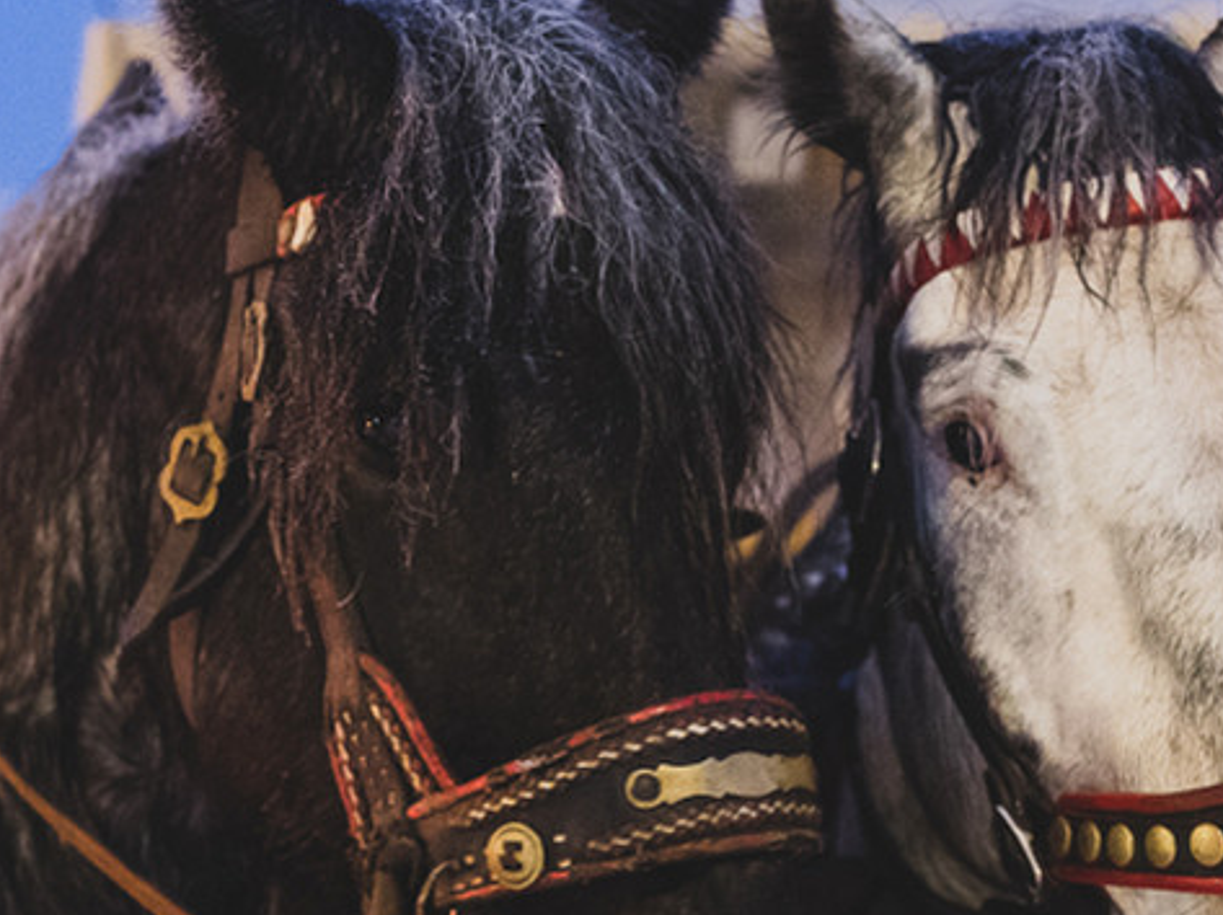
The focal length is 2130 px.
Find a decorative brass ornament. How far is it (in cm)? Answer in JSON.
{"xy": [722, 779], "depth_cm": 120.0}
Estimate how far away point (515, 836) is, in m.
1.19
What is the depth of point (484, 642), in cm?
121.1
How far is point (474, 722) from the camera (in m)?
1.21
